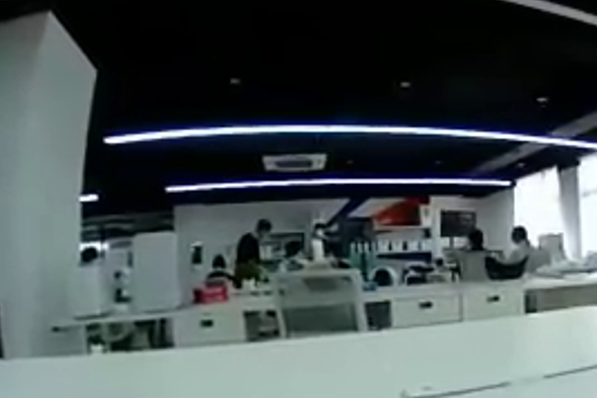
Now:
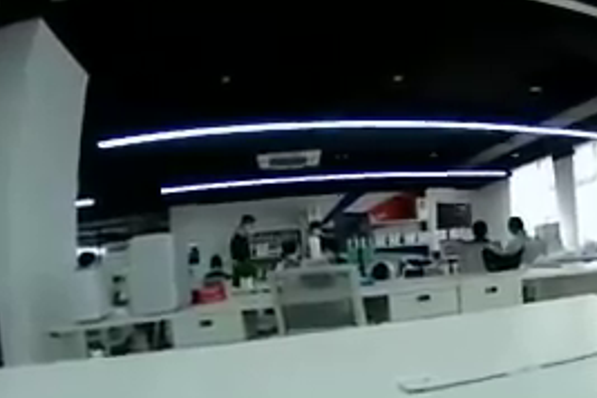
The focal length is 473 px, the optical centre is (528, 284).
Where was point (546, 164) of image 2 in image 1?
[551, 174]
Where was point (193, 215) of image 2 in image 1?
[197, 215]
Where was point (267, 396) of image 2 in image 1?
out of view
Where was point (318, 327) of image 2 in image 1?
[319, 331]
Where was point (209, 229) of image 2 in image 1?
[213, 229]
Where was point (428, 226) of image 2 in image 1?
[431, 234]
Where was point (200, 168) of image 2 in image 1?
[205, 168]
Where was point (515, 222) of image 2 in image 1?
[518, 232]
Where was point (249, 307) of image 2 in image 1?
[250, 308]
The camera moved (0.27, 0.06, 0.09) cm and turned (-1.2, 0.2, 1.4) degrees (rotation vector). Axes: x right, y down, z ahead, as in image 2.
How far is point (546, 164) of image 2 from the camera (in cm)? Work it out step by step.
Same point in image 1: (551, 174)
Lens distortion: small
With the camera's turn undone = (551, 174) rotated by (1.2, -0.2, -1.4) degrees = (547, 163)
Shift in x = 547 − 546 = 1 px, too small to triangulate
Depth by eye ≈ 637.2 cm
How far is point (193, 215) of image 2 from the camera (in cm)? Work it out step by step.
Same point in image 1: (197, 215)
Lens distortion: too large to triangulate
Depth by eye ≈ 550.2 cm
